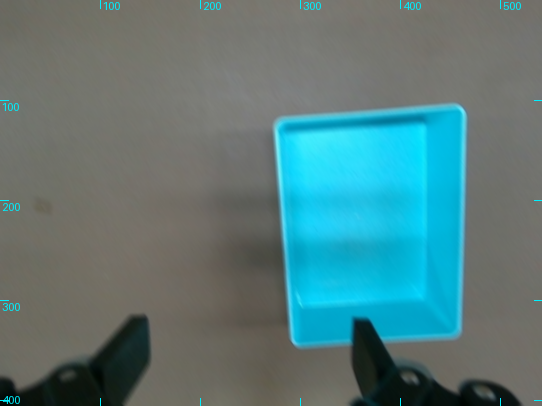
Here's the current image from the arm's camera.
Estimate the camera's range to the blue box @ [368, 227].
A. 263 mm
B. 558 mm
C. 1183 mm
B
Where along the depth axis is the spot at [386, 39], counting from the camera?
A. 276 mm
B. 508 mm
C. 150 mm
B
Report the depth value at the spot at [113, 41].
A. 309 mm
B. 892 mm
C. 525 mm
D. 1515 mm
C
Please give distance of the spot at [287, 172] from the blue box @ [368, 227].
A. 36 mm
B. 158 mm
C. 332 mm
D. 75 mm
B
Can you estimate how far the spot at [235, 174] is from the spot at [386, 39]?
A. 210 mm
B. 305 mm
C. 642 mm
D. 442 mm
B
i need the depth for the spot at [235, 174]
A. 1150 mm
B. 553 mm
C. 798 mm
B
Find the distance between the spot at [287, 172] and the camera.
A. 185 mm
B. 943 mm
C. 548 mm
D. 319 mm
C
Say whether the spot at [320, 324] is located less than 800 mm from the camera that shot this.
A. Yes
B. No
A
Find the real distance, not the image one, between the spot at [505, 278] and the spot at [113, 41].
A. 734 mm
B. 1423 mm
A
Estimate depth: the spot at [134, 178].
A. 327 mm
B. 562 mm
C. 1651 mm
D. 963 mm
B
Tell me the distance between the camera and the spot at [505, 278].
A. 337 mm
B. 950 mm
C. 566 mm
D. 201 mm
C
